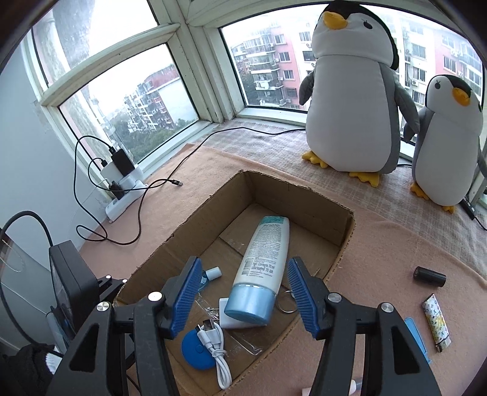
**Question:** How much is the width of the tube? (Unit: meters)
**Answer:** around 0.044 meters

